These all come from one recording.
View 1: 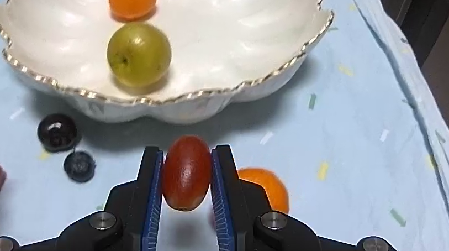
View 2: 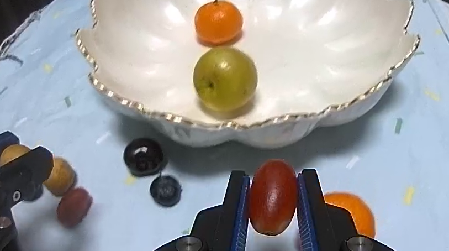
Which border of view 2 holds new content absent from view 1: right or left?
Left.

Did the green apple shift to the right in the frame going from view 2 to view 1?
No.

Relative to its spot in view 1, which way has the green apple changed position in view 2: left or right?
Right.

